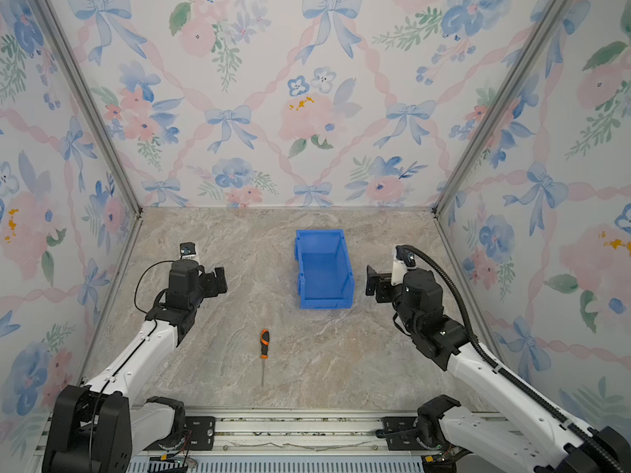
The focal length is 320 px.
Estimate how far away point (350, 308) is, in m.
0.952
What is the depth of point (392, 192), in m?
1.203
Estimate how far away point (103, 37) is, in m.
0.802
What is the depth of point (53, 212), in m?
0.776
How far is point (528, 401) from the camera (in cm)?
45.9
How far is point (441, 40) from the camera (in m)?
0.812
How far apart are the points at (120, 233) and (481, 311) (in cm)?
125.9
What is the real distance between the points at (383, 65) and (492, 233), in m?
0.599
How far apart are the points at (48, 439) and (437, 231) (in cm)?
121.9
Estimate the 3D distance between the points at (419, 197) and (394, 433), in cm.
83.3
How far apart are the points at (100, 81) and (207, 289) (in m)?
0.657
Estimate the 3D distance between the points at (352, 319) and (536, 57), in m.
0.832
